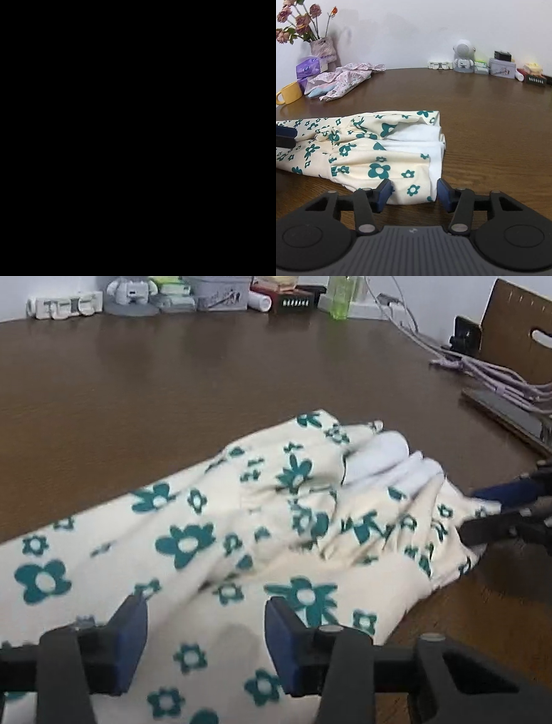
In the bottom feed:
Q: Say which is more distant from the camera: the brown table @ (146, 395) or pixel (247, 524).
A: the brown table @ (146, 395)
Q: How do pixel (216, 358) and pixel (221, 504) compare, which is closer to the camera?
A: pixel (221, 504)
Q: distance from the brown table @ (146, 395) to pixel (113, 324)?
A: 25.3 cm
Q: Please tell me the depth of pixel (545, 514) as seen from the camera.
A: 24.0 cm
